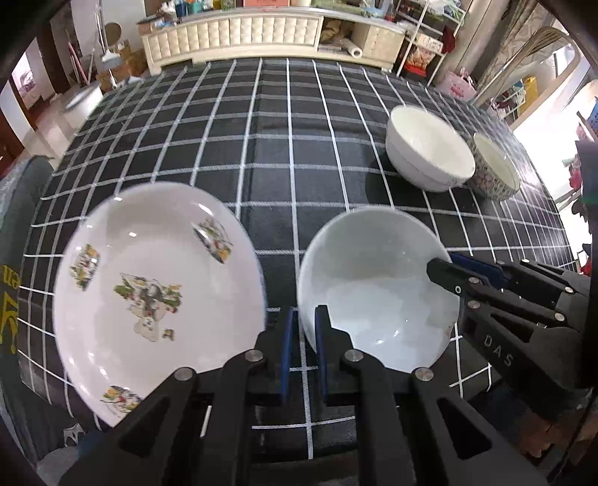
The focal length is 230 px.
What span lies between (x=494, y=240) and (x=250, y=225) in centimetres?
30.7

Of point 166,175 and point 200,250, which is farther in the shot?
point 166,175

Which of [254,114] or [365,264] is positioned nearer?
[365,264]

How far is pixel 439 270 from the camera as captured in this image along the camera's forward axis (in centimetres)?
13.7

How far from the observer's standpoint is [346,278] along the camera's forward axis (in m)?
0.167

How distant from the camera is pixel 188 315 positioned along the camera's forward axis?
13.7 centimetres

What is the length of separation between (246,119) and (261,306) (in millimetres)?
233

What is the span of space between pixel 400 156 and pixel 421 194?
6.1 centimetres

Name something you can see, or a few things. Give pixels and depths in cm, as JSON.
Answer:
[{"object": "pale blue-white glazed ceramic bowl", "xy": [377, 295], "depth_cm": 17.1}, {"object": "white grid", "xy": [261, 149], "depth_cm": 22.8}]

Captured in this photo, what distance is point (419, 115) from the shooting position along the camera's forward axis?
21.8 centimetres

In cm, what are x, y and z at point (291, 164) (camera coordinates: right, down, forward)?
(-1.1, -8.9, 22.4)

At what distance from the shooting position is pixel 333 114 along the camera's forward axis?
268mm

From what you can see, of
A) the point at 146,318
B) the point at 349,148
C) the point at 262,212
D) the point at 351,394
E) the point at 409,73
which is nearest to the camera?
the point at 351,394

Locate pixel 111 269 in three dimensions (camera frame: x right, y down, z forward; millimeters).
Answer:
(-153, 15, 136)

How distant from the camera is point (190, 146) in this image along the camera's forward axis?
0.726ft

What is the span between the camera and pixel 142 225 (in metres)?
0.147

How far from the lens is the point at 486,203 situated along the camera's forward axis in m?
0.252

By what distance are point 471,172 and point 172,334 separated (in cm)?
31.0
